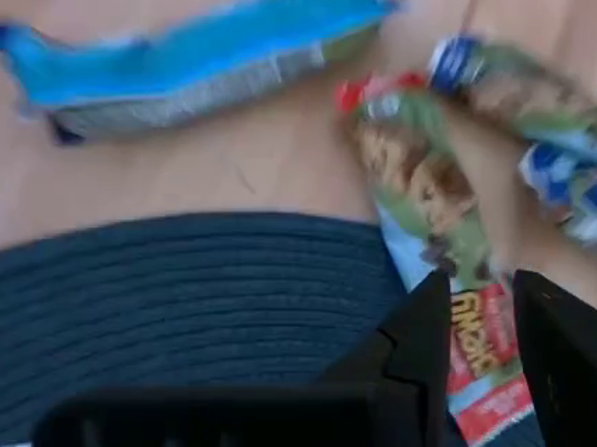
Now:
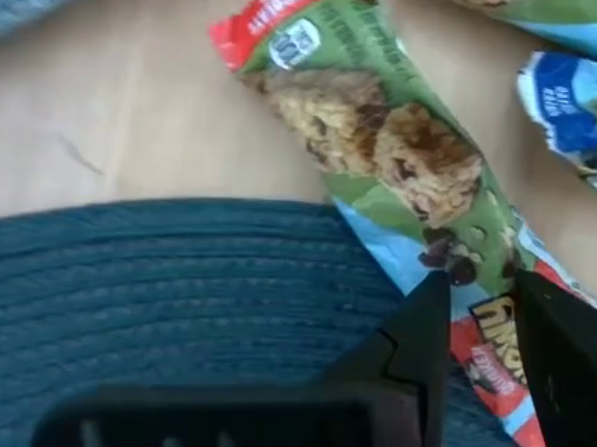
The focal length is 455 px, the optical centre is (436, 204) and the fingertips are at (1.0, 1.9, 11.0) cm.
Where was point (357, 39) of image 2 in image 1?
[419, 115]
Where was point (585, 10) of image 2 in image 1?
[559, 126]
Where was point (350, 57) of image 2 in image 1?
[413, 124]
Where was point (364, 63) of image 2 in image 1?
[420, 129]
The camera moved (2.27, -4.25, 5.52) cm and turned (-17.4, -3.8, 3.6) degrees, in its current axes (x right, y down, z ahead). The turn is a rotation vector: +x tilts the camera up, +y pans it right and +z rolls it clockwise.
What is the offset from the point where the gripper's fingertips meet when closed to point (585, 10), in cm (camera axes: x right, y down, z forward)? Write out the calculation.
Same point in image 1: (559, 126)
Lens distortion: small
Without the rotation = (559, 126) rotated by (17.4, 3.8, -3.6) degrees = (597, -43)
Shift in y = -43 - 10 = -53 px
Pixels from centre = -43 - 204 = -247 px
Depth = (focal length * move down - pixels from centre * move ahead) / shift = (455 * (-4.25) - (-247) * 5.52) / (-53) = (-1933.75 - (-1363.44)) / (-53) = -570.31 / (-53) = 10.8 cm
Right of the camera = (x - centre x) * depth / focal length = (585 - 436) * 10.8 / 455 = 3.5 cm
Down from the camera = (y - centre y) * depth / focal length = (10 - 204) * 10.8 / 455 = -4.6 cm
Offset = (right, down, depth) - fingertips = (3.5, -4.6, 10.8) - (1.0, 1.9, 11.0) = (2.5, -6.5, -0.2) cm
Between the fingers? no
